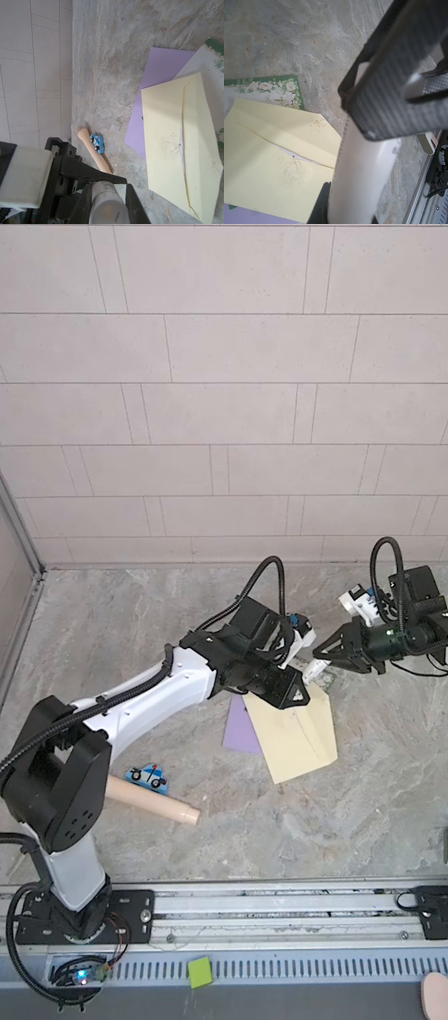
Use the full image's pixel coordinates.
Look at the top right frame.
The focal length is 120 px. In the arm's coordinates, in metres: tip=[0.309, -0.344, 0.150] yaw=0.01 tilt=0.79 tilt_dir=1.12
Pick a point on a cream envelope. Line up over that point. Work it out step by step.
Cream envelope: at (263, 164)
Where the gripper would land: (338, 191)
Error right in the image ≈ -0.063 m
Error up in the image ≈ 0.009 m
Image right, in the arm's axes = (cos(yaw), sin(yaw)) = (cos(0.01), sin(0.01)) = (1.000, 0.010)
Image up, in the arm's axes = (-sin(yaw), cos(yaw)) = (-0.010, 1.000)
Move = error right * image right + error up * image up = -0.063 * (1.000, 0.010) + 0.009 * (-0.010, 1.000) = (-0.063, 0.008) m
New position = tip + move = (0.309, -0.344) + (-0.063, 0.008) = (0.246, -0.336) m
Length of the move = sqrt((-0.063)^2 + 0.008^2) = 0.064 m
Lined up already (within 0.02 m)? 0.064 >= 0.02, so no
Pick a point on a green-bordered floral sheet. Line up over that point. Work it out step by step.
Green-bordered floral sheet: at (259, 91)
Where the gripper would land: (338, 191)
Error right in the image ≈ -0.080 m
Error up in the image ≈ 0.115 m
Image right, in the arm's axes = (cos(yaw), sin(yaw)) = (cos(0.01), sin(0.01)) = (1.000, 0.010)
Image up, in the arm's axes = (-sin(yaw), cos(yaw)) = (-0.010, 1.000)
Move = error right * image right + error up * image up = -0.080 * (1.000, 0.010) + 0.115 * (-0.010, 1.000) = (-0.081, 0.114) m
New position = tip + move = (0.309, -0.344) + (-0.081, 0.114) = (0.228, -0.230) m
Length of the move = sqrt((-0.081)^2 + 0.114^2) = 0.140 m
Lined up already (within 0.02 m)? 0.140 >= 0.02, so no
